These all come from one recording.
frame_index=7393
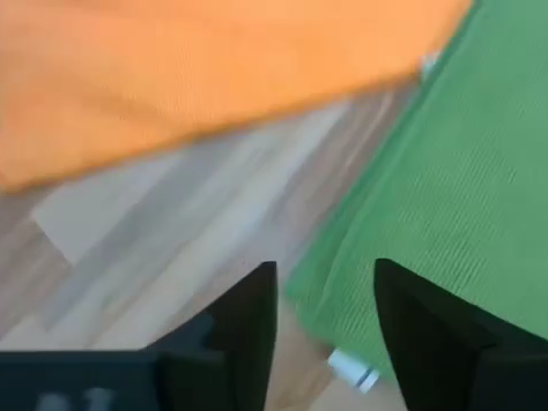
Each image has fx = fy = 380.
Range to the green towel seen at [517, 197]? Estimated at 0.172 meters.
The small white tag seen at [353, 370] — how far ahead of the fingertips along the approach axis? 0.030 meters forward.
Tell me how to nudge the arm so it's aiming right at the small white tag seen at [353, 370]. Shift it 0.017 meters to the right and 0.063 meters down.
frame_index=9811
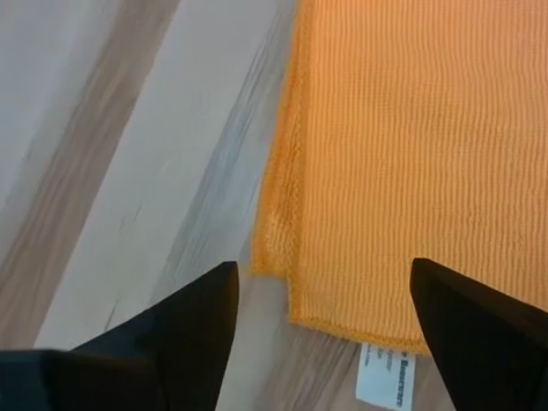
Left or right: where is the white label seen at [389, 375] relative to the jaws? Right, that's it.
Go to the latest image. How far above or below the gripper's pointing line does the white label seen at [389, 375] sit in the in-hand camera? Nudge it 0.055 meters down.
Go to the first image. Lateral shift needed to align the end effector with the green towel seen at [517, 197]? Roughly 0.095 meters to the right for the green towel seen at [517, 197].
